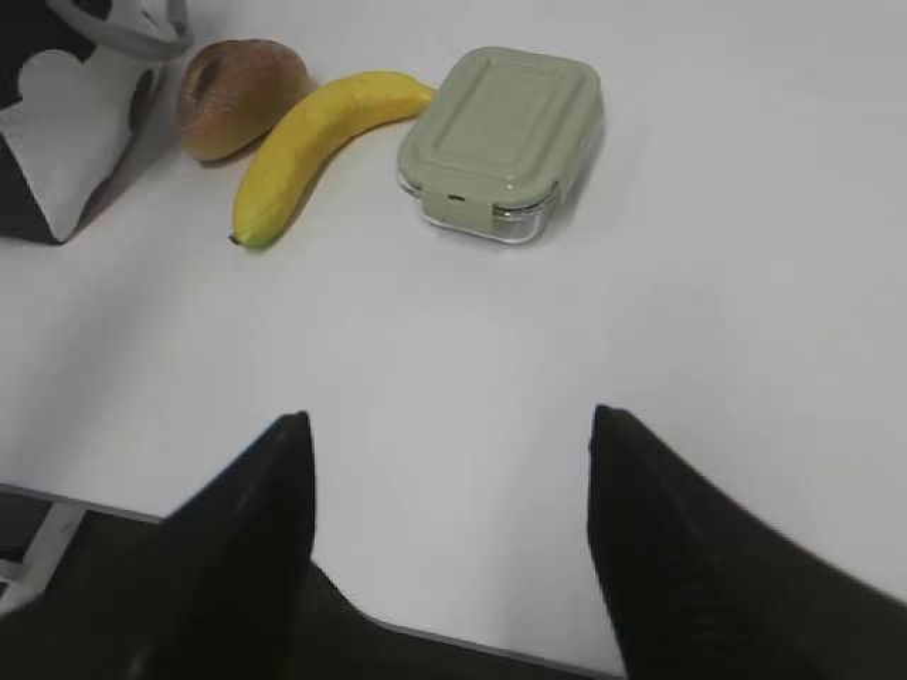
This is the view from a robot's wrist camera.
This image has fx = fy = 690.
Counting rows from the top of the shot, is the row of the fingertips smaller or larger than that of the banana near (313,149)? Larger.
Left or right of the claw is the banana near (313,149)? Left.
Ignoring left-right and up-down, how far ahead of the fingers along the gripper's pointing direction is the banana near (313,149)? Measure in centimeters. 39.2 cm.
